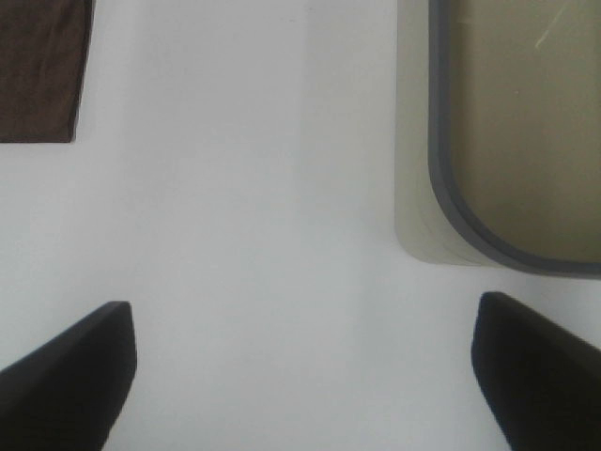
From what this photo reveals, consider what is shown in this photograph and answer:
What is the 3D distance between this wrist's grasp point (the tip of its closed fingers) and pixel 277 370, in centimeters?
28.8

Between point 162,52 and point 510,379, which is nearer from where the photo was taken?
point 510,379

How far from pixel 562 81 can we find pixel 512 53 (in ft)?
0.164

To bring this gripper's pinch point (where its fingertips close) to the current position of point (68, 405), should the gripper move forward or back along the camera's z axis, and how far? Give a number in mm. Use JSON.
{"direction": "back", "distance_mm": 32}

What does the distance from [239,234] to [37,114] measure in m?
0.217

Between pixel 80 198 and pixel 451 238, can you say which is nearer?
pixel 451 238

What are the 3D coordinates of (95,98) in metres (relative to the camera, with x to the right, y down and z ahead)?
(-0.192, -0.104, 0.442)

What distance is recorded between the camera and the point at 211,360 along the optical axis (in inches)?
15.48

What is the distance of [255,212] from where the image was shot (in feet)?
1.360

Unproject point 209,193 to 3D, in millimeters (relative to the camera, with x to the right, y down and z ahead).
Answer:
(-81, -15, 420)

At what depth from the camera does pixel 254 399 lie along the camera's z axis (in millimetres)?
386

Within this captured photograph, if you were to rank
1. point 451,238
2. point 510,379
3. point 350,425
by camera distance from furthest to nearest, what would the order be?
point 350,425
point 451,238
point 510,379

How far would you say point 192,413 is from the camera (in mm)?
386

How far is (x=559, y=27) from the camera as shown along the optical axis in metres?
0.430

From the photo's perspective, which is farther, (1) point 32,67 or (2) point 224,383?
(1) point 32,67

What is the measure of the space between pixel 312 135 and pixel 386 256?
0.126 m

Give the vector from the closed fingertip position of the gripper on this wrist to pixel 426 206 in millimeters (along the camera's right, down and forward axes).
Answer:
(71, -33, 144)

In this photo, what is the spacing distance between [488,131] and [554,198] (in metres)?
0.079

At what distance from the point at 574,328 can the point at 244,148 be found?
314 millimetres

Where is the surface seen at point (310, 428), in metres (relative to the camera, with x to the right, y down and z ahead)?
(0.008, 0.176, 0.380)

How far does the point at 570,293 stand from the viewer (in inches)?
15.31

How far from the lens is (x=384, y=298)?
0.396 meters

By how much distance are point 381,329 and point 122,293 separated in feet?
0.731

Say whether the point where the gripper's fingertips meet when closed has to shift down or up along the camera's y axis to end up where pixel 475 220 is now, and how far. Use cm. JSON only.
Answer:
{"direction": "up", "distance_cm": 2.7}

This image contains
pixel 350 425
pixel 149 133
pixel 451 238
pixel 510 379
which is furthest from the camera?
pixel 149 133

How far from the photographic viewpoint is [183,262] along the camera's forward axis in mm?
409

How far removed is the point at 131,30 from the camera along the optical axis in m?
0.454
